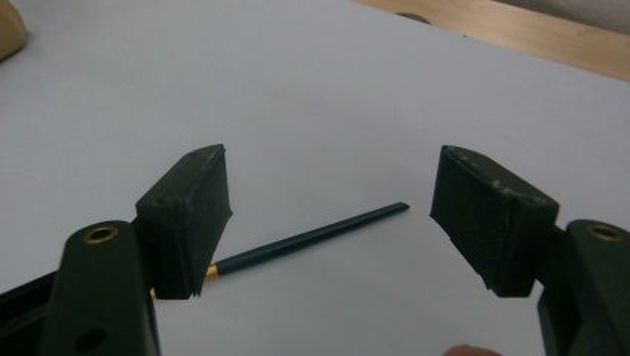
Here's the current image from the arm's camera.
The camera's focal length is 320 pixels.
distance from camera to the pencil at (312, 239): 17.1 cm.
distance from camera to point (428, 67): 24.6 cm.
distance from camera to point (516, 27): 30.6 cm.
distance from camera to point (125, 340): 4.6 cm.
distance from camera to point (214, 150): 9.4 cm.
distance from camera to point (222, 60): 24.5 cm.
